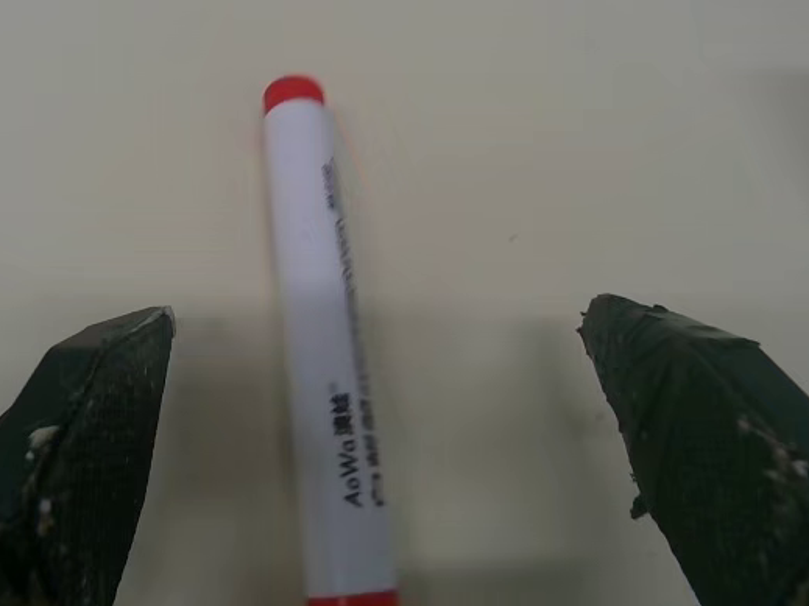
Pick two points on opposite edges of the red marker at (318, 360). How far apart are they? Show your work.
True size ≈ 1.3 cm
Endpoints: (287, 363), (362, 356)
Size in pixels = sqrt((362 - 287)^2 + (363 - 356)^2) = 75 px
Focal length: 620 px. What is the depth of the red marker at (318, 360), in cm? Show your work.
Depth = focal length * true size / size in pixels = 620 * 1.3 / 75 = 10.7 cm
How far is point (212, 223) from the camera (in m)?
0.130
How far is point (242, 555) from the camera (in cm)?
10.1
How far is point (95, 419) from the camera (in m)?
0.070
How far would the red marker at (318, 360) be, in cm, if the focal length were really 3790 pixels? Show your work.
Depth = focal length * true size / size in pixels = 3790 * 1.3 / 75 = 65.7 cm
